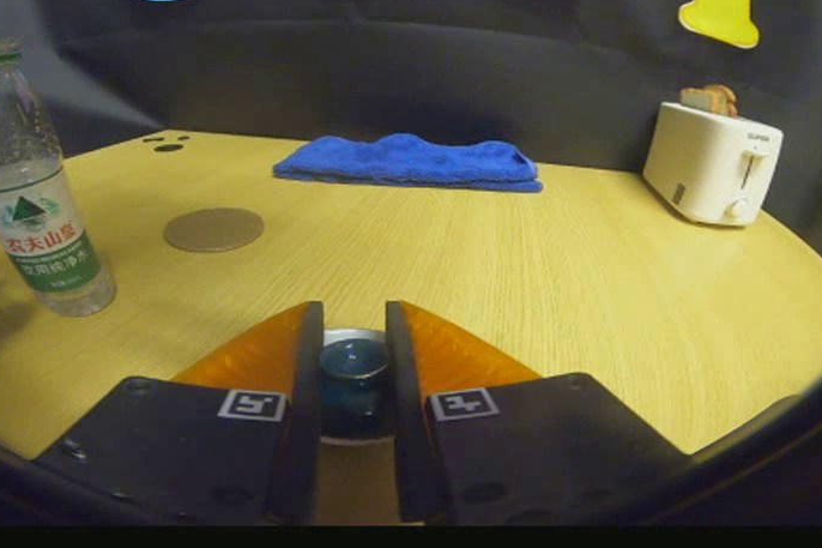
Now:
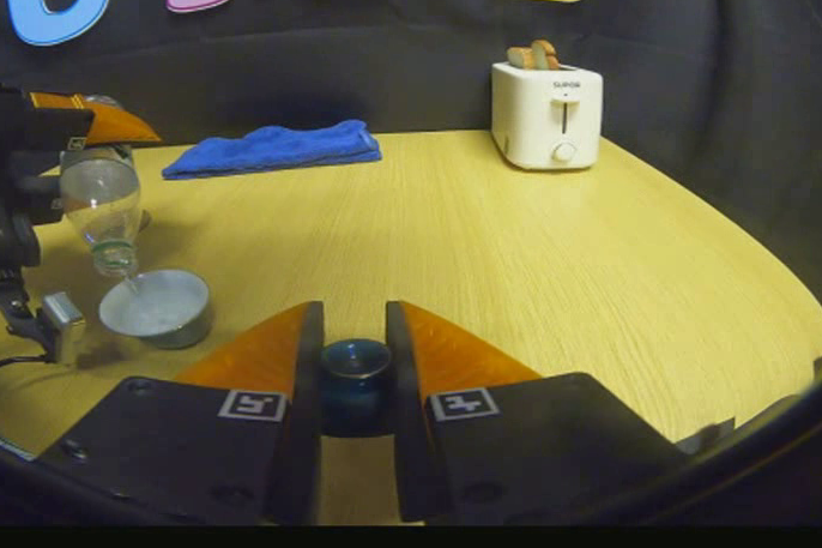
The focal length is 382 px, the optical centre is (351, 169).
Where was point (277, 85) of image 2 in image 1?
[435, 88]
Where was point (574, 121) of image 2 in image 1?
[753, 176]
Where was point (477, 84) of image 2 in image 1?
[640, 121]
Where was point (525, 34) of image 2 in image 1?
[699, 75]
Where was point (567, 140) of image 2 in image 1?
[743, 196]
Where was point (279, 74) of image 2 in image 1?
[441, 76]
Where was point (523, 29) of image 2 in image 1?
[698, 69]
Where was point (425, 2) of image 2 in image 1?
[613, 23]
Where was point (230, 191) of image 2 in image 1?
[374, 202]
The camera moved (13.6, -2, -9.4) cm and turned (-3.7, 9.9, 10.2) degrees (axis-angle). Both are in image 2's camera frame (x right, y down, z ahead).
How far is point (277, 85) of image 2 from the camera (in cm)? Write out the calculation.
Match in image 1: (435, 88)
Lens distortion: too large to triangulate
Depth by eye ≈ 67.0 cm
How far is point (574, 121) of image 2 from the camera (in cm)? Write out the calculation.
Match in image 1: (753, 176)
Lens distortion: too large to triangulate
Depth by eye ≈ 43.1 cm
